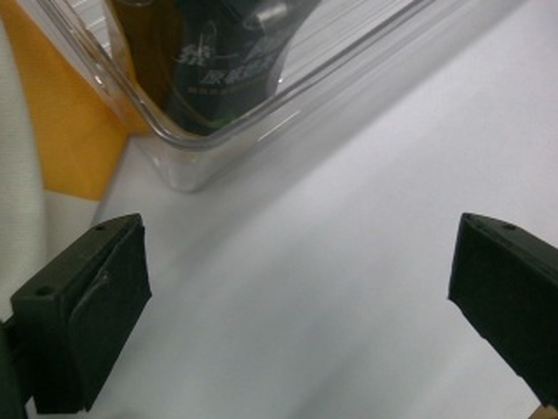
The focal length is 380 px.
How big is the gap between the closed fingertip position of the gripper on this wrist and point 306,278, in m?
0.060

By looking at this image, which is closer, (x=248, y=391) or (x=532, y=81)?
(x=248, y=391)

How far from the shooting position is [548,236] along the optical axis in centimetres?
20.6

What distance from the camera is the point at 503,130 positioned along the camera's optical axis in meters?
0.206

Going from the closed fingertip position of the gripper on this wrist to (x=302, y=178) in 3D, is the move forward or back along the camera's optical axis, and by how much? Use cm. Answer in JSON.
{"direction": "forward", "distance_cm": 5.9}

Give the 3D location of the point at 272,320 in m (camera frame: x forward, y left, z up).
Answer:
(0.163, 0.003, -0.048)

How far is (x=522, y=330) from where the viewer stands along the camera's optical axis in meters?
0.077

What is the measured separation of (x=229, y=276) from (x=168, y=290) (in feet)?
0.084

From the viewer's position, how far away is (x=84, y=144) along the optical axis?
0.135m

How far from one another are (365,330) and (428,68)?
5.31 inches

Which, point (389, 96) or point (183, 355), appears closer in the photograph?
point (183, 355)

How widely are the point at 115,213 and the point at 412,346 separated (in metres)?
0.145

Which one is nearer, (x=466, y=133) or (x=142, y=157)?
(x=142, y=157)

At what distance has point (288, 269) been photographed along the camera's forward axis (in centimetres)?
16.7

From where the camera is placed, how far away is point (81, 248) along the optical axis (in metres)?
0.075

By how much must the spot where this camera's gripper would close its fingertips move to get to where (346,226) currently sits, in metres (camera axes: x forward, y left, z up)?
(0.062, -0.026, 0.000)

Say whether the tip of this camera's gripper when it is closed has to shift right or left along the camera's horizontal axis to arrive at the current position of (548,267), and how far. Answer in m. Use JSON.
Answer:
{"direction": "right", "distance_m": 0.045}

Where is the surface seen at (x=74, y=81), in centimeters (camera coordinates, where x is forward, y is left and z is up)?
(13.2, 7.4, 4.6)

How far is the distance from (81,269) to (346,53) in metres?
0.162

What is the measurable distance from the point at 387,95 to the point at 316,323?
115 mm

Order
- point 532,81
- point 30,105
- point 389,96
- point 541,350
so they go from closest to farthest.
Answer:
point 541,350 < point 30,105 < point 389,96 < point 532,81

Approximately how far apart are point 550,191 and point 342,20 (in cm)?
14.4

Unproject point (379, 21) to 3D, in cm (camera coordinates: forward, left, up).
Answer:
(19.3, -5.0, 9.5)

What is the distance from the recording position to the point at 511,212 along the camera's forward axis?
0.202 meters

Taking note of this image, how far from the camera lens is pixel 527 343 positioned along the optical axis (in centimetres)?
7.5

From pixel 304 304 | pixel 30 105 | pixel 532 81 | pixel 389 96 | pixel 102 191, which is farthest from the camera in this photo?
pixel 532 81

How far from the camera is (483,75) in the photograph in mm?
207
